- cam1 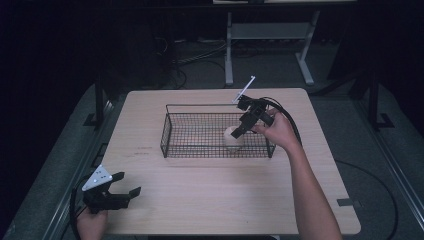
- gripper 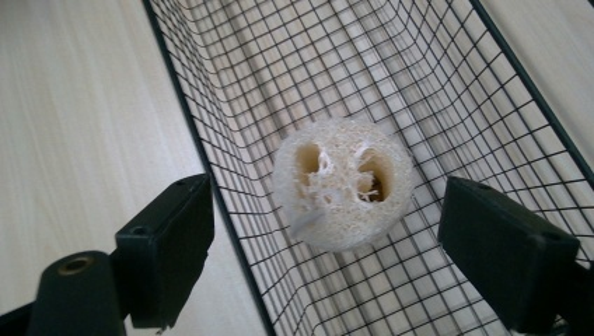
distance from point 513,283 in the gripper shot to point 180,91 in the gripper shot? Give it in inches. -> 5.9 inches.
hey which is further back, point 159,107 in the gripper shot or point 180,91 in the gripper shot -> Point 159,107 in the gripper shot.
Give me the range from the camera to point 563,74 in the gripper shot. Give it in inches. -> 7.9 inches.
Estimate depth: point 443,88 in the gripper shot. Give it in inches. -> 8.2 inches.
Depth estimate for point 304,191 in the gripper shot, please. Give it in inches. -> 5.1 inches.
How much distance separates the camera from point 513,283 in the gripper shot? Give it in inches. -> 2.6 inches.
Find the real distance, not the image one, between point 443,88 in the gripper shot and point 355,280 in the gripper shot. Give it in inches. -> 5.7 inches.
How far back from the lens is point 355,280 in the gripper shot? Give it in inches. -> 7.9 inches.
